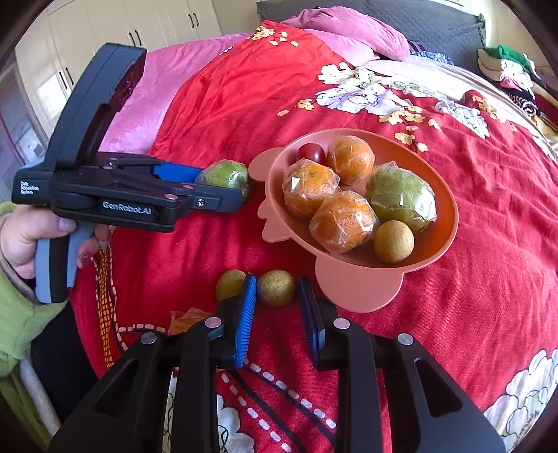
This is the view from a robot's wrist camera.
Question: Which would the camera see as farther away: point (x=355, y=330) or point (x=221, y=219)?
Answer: Point (x=221, y=219)

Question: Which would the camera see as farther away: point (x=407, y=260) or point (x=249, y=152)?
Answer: Point (x=249, y=152)

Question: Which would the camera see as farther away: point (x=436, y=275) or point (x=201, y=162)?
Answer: Point (x=201, y=162)

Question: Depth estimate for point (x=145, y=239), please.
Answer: Roughly 6.4in

